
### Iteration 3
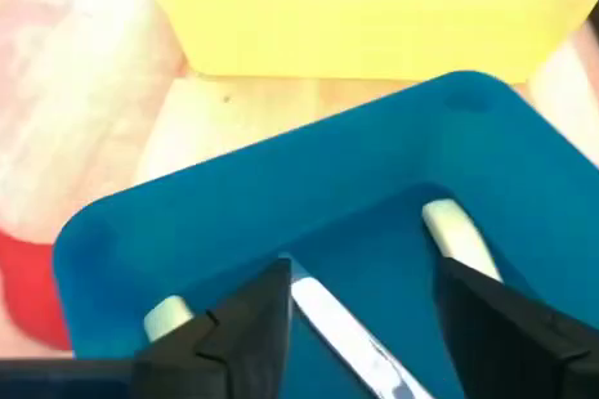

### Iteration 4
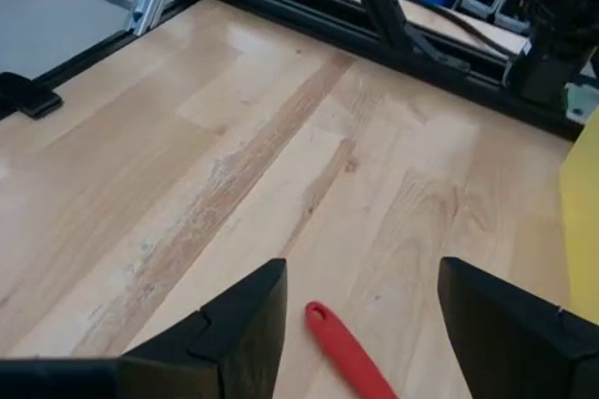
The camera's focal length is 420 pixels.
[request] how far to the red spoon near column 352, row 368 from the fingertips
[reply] 13.2 cm.
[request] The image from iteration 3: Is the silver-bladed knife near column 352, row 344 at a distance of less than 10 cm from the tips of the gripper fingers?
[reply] Yes.
